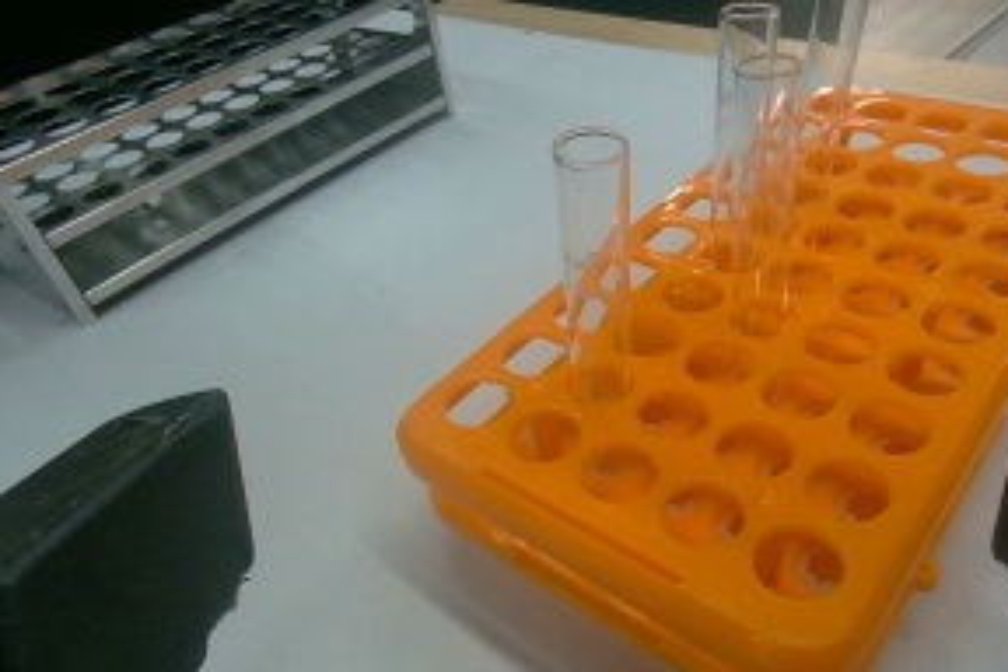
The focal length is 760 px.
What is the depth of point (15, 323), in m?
0.348
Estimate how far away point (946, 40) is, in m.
2.262
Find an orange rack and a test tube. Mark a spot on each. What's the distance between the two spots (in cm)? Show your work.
Orange rack: pixel (722, 505), depth ≈ 17.0 cm
Test tube: pixel (589, 148), depth ≈ 15.2 cm
Offset in the image plane ≈ 7.9 cm
Depth offset = 17.0 - 15.2 = 1.8 cm
Total distance = √(offset in the image plane² + depth offset²) = √(7.9² + 1.8²) = 8.1 cm
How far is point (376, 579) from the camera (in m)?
0.221
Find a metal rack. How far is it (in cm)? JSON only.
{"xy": [96, 166], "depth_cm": 34.1}
